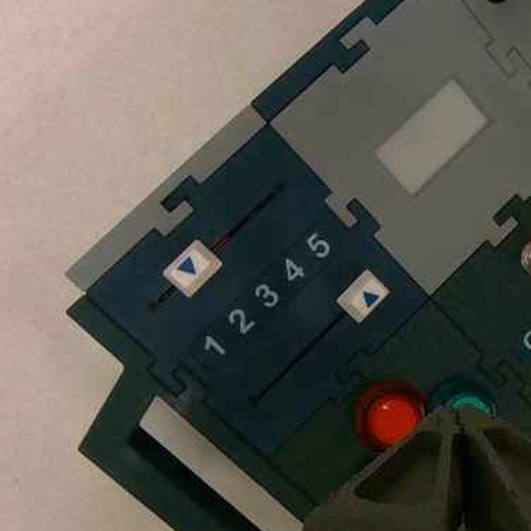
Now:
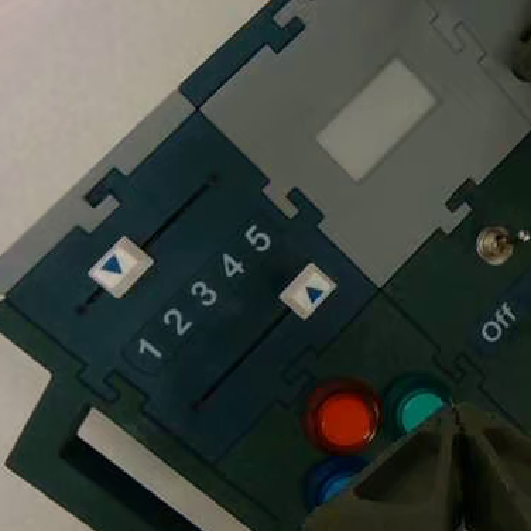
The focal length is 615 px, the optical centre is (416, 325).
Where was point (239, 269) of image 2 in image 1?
[300, 273]
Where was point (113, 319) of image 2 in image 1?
[182, 317]
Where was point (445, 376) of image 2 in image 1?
[487, 381]
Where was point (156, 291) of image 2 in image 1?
[223, 292]
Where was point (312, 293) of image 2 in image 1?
[368, 297]
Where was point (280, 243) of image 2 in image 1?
[338, 250]
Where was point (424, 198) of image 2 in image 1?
[474, 211]
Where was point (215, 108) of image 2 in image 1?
[284, 122]
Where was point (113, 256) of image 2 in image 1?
[188, 257]
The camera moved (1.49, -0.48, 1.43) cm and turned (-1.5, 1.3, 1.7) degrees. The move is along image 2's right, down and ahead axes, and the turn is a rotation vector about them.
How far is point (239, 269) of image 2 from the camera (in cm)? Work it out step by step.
Same point in image 1: (300, 273)
Lens distortion: small
Without the rotation = (300, 273) rotated by (1.5, -1.3, -1.7) degrees = (283, 260)
Disparity in x = 283 - 239 = 44 px
Pixels from centre = 283 - 416 = -133 px
Depth = (focal length * move right - pixels from centre * move ahead) / disparity = (615 * 1.49 - (-133) * 1.43) / 44 = (916.35 - (-190.19)) / 44 = 1106.54 / 44 = 25.1 cm
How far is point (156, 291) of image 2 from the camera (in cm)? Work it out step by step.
Same point in image 1: (223, 292)
Lens distortion: small
Without the rotation = (223, 292) rotated by (1.5, -1.3, -1.7) degrees = (206, 282)
Disparity in x = 206 - 156 = 50 px
Pixels from centre = 206 - 416 = -210 px
Depth = (focal length * move right - pixels from centre * move ahead) / disparity = (615 * 1.49 - (-210) * 1.43) / 50 = (916.35 - (-300.3)) / 50 = 1216.65 / 50 = 24.3 cm
